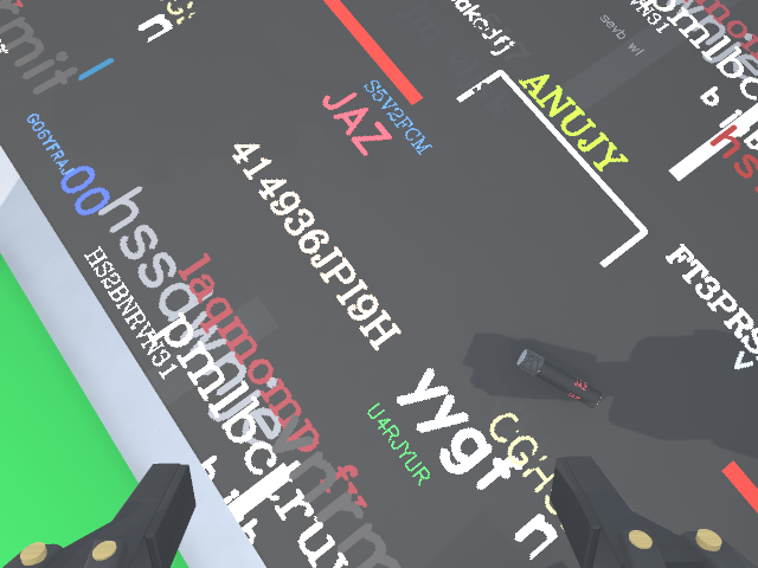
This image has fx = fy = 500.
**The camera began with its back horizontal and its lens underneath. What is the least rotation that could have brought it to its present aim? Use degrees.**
14

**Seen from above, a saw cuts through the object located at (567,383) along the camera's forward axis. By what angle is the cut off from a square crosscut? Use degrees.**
31

